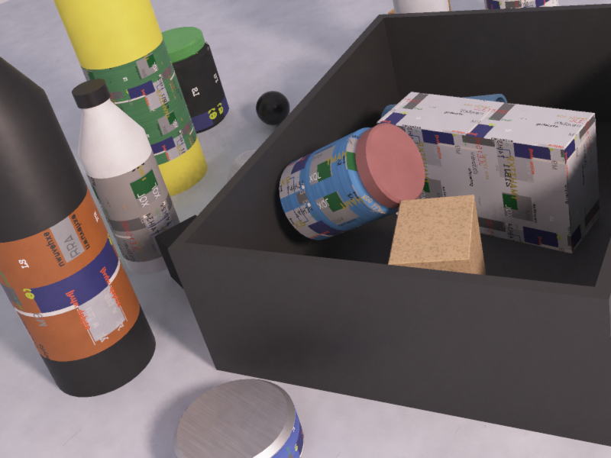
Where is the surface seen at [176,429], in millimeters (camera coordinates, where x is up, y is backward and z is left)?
(-136, -579, 88)

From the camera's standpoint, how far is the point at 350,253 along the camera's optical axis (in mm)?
750

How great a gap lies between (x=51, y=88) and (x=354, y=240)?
700mm

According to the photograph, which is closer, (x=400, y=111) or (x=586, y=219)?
(x=586, y=219)

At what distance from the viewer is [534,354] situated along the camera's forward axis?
0.508m

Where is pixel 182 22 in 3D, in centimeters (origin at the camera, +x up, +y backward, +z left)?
(33.5, -138.0, 19.9)

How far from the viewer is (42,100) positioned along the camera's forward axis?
0.581 meters

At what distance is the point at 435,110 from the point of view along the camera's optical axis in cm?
71.9

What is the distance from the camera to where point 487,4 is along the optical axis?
3.183 feet

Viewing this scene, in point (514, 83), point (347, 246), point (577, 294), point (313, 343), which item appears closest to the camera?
point (577, 294)

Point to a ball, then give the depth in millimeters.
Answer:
(273, 108), 970 millimeters

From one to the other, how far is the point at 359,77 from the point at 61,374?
392mm

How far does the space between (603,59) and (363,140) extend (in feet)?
0.964

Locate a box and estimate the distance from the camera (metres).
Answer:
(509, 164), 0.665 metres

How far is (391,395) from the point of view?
59.2cm

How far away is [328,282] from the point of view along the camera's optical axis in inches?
21.64

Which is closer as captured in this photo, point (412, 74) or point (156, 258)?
point (156, 258)

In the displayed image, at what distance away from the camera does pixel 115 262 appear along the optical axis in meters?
0.657

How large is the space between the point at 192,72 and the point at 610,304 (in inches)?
25.11
